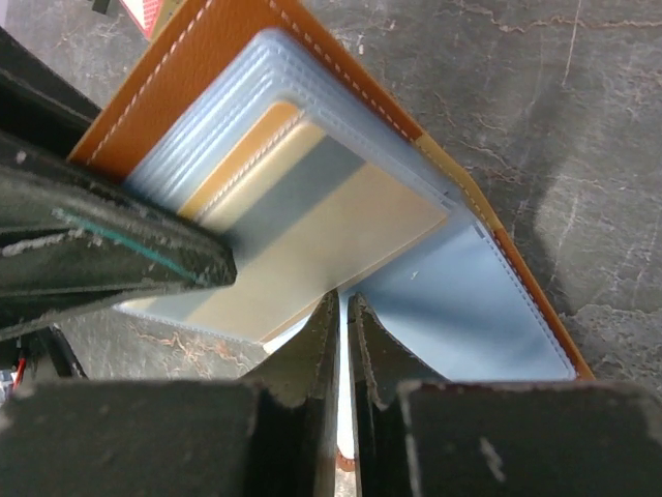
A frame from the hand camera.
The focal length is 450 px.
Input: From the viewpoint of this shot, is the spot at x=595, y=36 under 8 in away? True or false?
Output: true
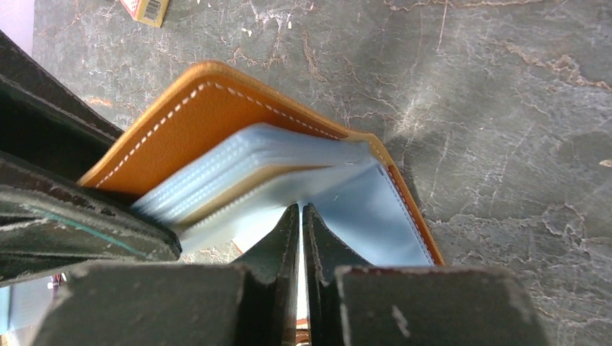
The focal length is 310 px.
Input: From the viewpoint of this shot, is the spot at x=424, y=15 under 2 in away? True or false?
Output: false
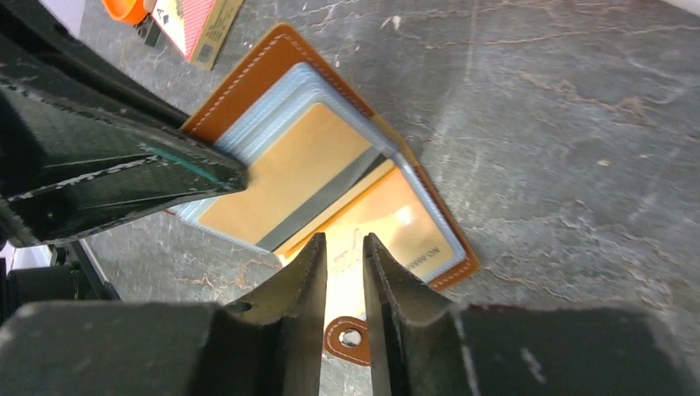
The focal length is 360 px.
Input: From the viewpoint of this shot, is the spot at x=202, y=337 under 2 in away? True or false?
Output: true
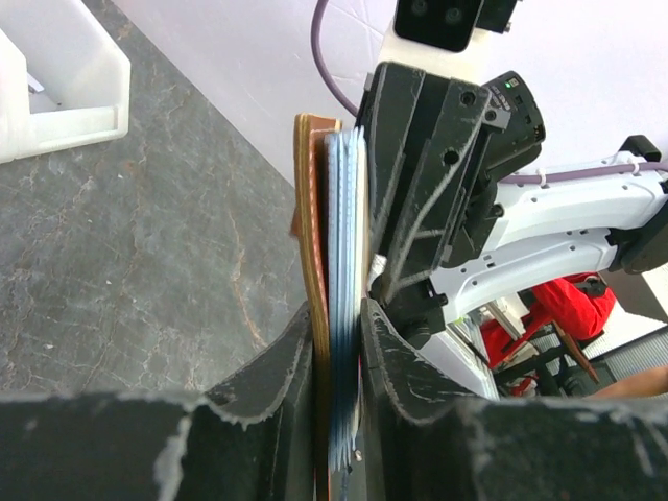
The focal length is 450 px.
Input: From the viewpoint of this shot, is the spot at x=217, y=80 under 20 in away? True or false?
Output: false
